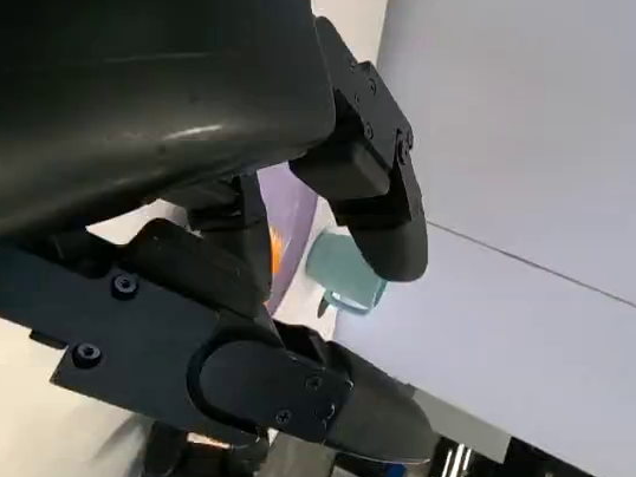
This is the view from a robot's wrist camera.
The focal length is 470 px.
Seen from the camera, the spot at (505, 175) lies at a depth of 57 cm.
Judging by eye, the spot at (486, 358) is 75 cm from the camera.
The range from the camera to the spot at (482, 261) is 65 cm.
